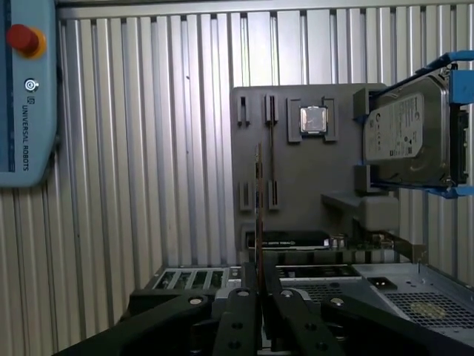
To grasp the square silver processor near 313,116, the gripper must open about 3.4 cm.
The square silver processor near 313,116 lies at roughly 37.0 cm from the camera.
